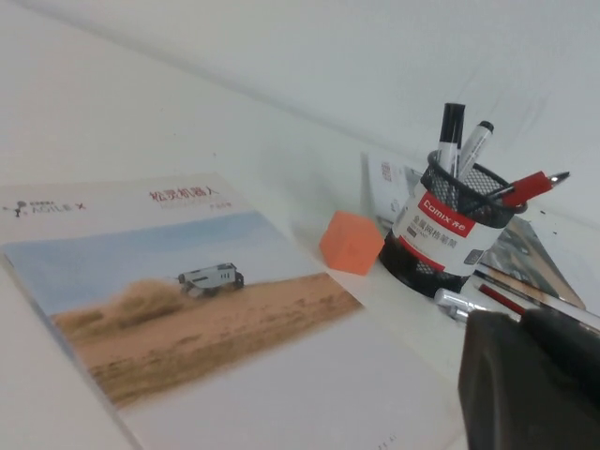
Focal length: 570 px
[request] Work out whether the point at [120, 313] or the point at [516, 183] is the more distant one.
[reply] the point at [516, 183]
[request] Estimate the camera's range to the point at [142, 41].
[reply] ~754 mm
[request] Give the depth of the point at [450, 246] relative to the camera.
[reply] ~488 mm
[request] What distance separates the point at [415, 344] from the camera?
[reply] ~435 mm
[request] From where the camera stands, is the point at [383, 101] or the point at [499, 206] closer?
[reply] the point at [499, 206]
